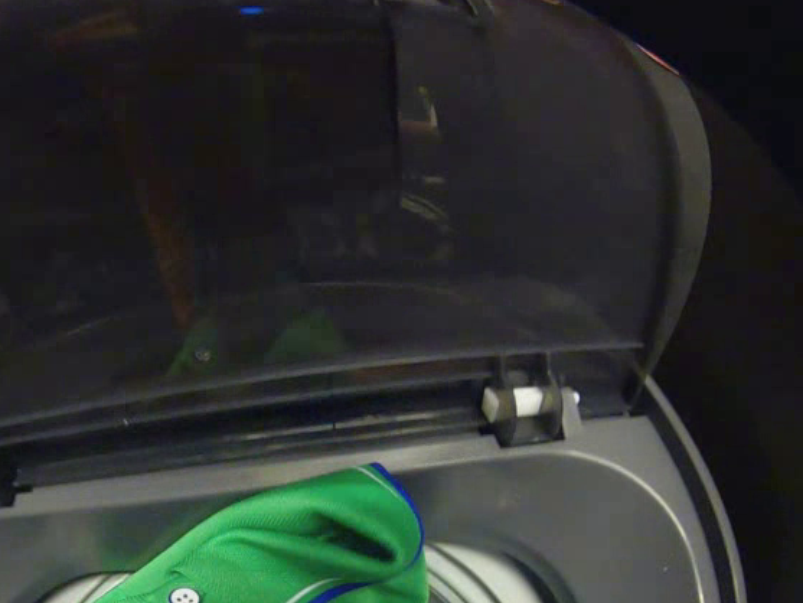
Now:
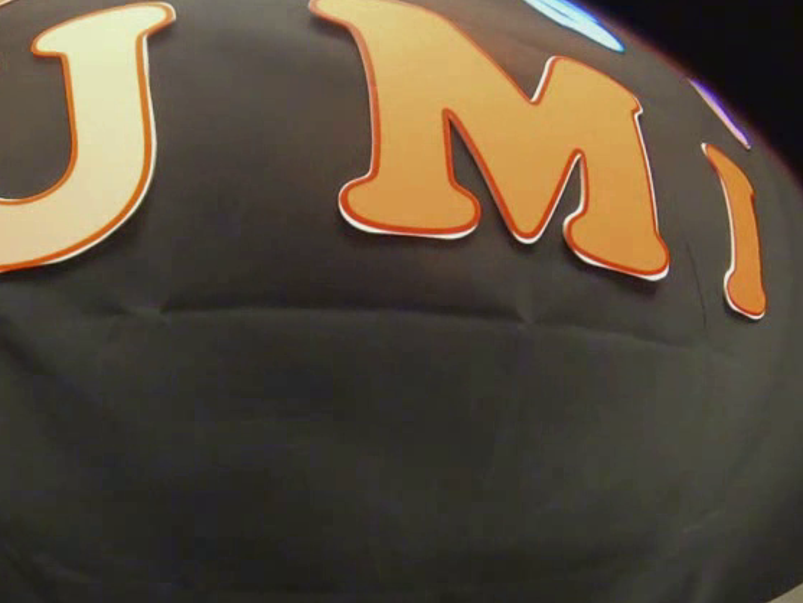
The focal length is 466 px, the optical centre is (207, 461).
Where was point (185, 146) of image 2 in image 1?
out of view
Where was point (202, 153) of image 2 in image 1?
out of view
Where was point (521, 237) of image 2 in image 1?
out of view
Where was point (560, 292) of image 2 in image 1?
out of view
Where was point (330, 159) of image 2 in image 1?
out of view
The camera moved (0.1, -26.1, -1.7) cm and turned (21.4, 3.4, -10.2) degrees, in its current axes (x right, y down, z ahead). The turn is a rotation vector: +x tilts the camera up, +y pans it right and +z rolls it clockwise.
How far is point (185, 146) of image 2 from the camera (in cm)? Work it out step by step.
Match in image 1: out of view, so can't triangulate
Depth by eye ≈ 30.4 cm
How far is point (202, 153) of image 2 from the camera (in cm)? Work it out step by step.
Match in image 1: out of view, so can't triangulate
Depth by eye ≈ 30.7 cm
